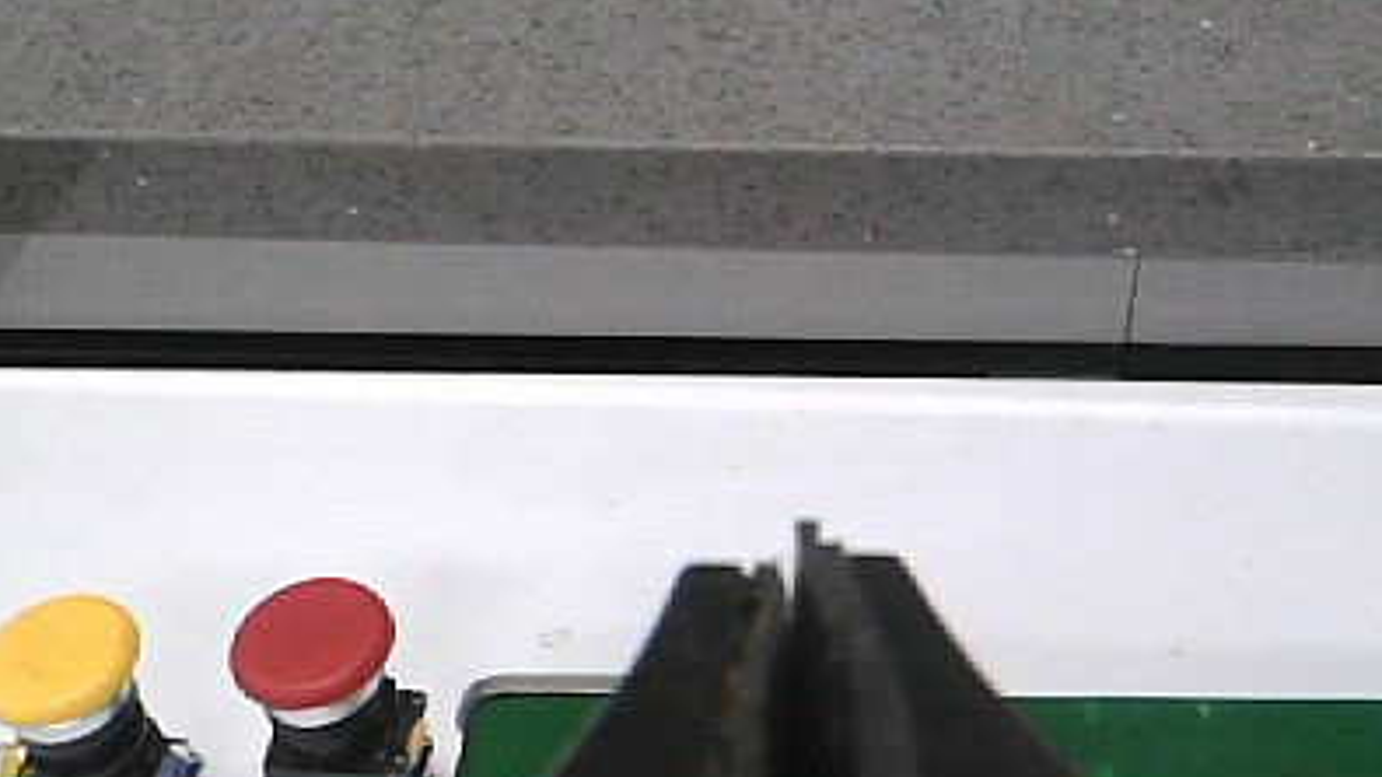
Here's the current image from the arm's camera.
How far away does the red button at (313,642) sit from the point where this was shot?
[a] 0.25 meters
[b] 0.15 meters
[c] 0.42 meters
[c]

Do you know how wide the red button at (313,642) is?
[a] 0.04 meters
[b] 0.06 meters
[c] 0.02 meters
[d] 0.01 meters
[a]

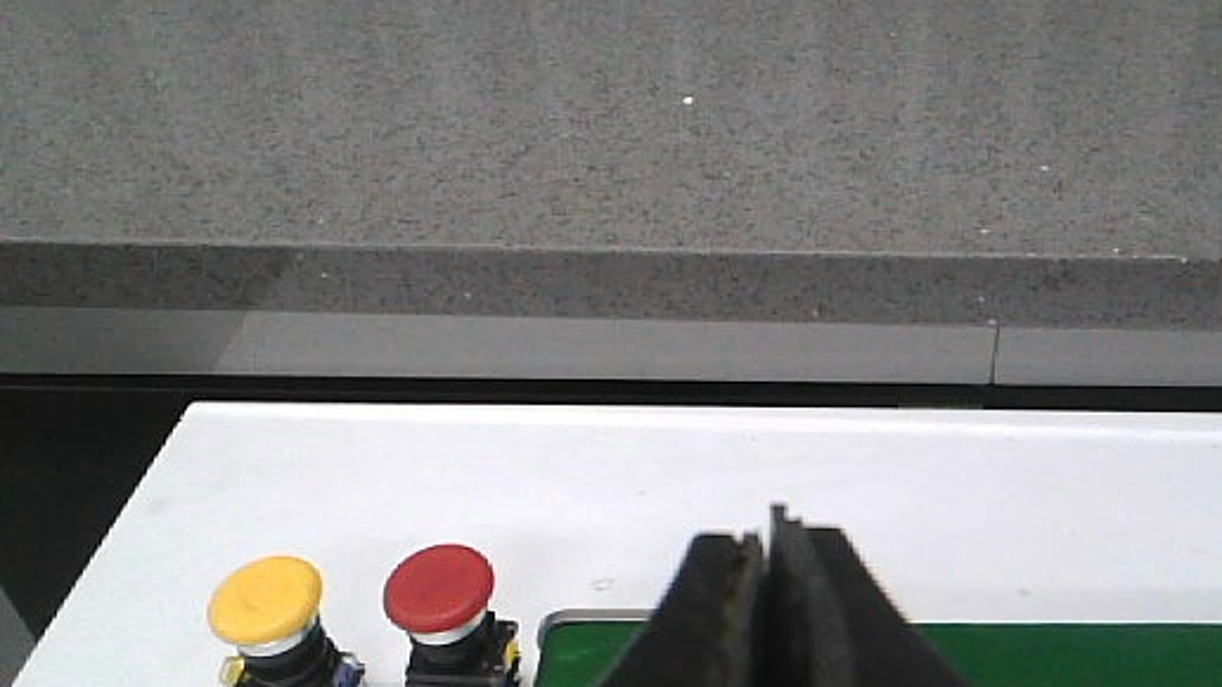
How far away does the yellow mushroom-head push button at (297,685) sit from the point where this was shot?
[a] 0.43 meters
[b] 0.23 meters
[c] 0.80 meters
[a]

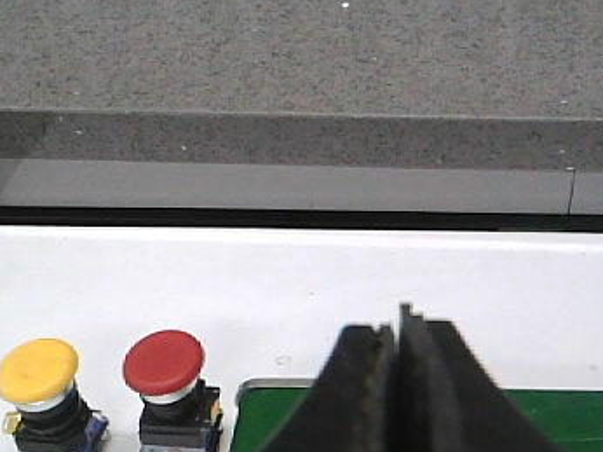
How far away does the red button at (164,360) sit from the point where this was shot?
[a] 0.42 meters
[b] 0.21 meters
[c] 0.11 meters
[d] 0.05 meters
[a]

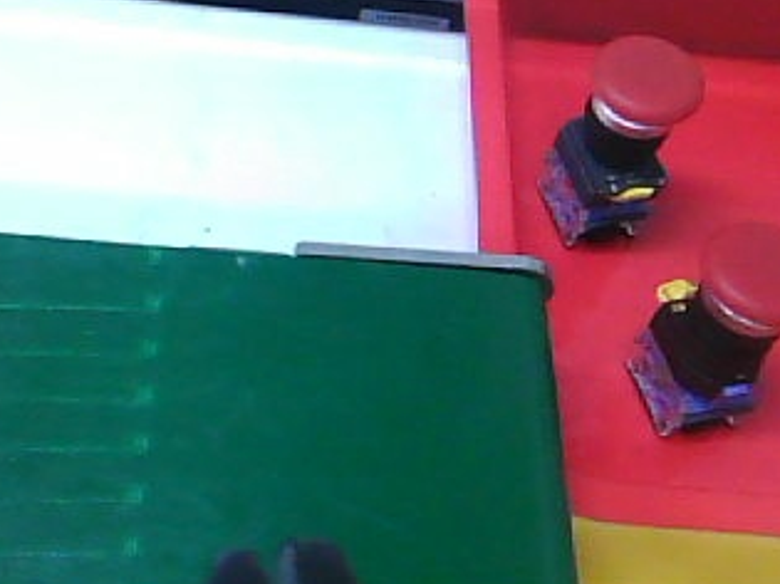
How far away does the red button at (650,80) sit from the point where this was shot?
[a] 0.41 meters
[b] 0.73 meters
[a]

